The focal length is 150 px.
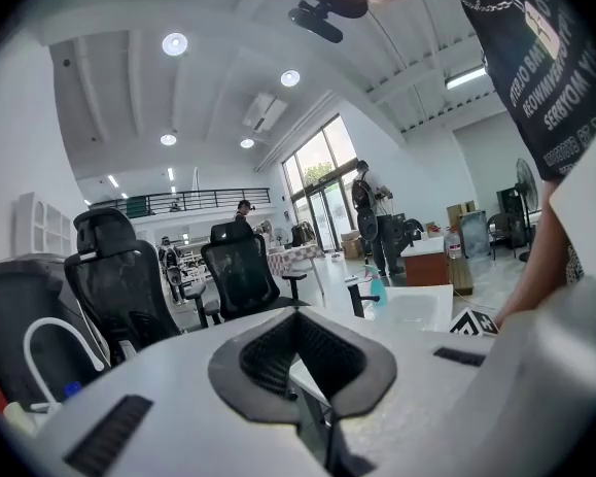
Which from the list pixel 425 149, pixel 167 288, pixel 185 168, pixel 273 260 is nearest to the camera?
pixel 273 260

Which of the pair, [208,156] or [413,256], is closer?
[413,256]

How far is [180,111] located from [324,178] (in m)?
5.770

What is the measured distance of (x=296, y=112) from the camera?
14.969 feet

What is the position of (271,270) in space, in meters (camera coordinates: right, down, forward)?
(-0.374, 0.451, 2.146)

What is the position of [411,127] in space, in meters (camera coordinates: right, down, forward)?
(2.711, -2.596, 2.722)

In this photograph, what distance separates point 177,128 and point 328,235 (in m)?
7.288

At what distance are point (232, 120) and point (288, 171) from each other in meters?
3.203

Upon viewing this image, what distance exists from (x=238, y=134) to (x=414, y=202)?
7.012 meters

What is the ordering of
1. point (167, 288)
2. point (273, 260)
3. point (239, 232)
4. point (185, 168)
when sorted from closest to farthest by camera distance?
1. point (239, 232)
2. point (273, 260)
3. point (167, 288)
4. point (185, 168)

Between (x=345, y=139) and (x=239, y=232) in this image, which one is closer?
(x=239, y=232)

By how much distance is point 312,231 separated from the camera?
19.944 ft

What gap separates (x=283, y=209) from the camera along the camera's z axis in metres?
6.981

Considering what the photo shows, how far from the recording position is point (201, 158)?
18.486 ft

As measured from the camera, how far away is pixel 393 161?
3402 mm

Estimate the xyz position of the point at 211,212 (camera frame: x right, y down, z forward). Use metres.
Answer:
(-3.425, -1.006, 5.617)

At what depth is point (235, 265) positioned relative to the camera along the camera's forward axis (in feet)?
3.832

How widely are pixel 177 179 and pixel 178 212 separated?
2113 millimetres

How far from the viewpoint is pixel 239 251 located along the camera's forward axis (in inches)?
47.83

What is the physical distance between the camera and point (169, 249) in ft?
9.900

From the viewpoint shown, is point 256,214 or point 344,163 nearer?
point 344,163

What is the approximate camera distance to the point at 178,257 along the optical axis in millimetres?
3354

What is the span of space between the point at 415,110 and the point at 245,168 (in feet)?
22.444
